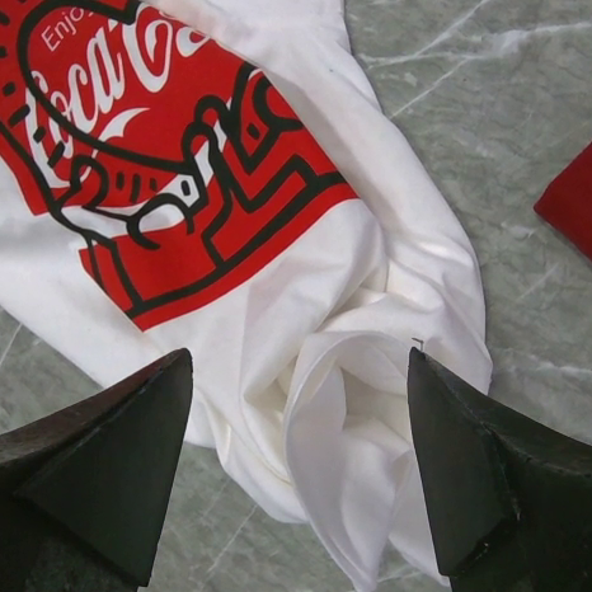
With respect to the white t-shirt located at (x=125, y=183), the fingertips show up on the right side of the frame.
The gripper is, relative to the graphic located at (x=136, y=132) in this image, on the right.
